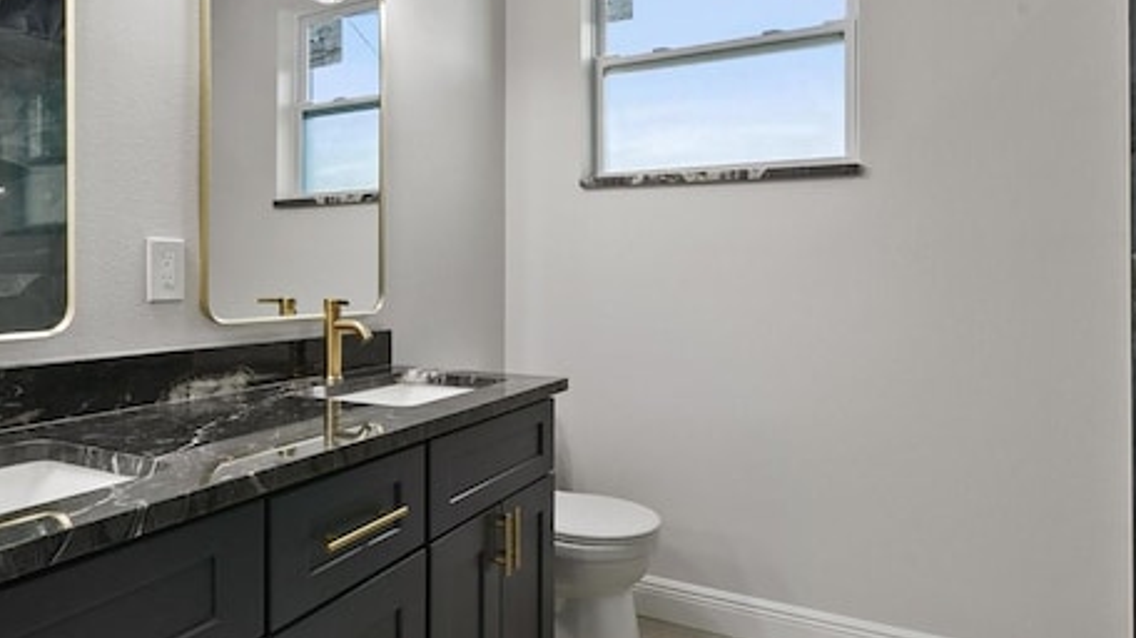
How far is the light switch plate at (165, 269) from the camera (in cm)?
152.2
